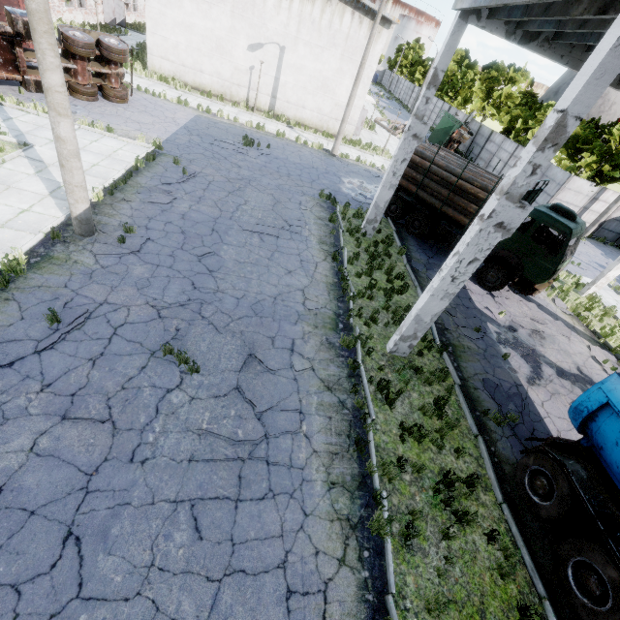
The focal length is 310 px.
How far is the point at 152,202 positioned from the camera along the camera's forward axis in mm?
11086

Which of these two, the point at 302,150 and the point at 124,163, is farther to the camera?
the point at 302,150

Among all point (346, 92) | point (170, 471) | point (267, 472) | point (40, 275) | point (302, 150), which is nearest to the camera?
point (170, 471)

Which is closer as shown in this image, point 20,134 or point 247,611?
point 247,611

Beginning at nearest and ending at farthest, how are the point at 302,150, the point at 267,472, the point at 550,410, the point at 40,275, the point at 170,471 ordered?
the point at 170,471 < the point at 267,472 < the point at 40,275 < the point at 550,410 < the point at 302,150

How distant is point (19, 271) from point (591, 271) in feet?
93.8

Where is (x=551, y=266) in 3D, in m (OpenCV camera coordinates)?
(9.24, -1.65, 11.85)

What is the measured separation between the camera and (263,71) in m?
23.4

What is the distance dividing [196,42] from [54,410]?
2711 cm

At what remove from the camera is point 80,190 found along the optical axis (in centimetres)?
807

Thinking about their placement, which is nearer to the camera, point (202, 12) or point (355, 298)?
point (355, 298)

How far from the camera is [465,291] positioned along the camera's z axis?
1332 centimetres

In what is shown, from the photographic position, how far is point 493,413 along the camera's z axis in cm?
862

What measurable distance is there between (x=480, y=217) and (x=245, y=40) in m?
24.9

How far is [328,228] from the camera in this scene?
13.8m

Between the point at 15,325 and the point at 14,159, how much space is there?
26.5 feet

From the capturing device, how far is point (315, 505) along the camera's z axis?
18.6 ft

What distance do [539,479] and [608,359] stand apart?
9584 mm

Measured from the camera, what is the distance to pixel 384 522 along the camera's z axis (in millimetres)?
5484

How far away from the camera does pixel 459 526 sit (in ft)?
20.1

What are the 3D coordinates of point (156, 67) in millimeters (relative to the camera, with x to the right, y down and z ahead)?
(-11508, -18188, 23234)

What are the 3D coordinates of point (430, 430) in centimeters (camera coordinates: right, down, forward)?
(295, 295, 759)

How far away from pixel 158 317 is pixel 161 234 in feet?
12.0
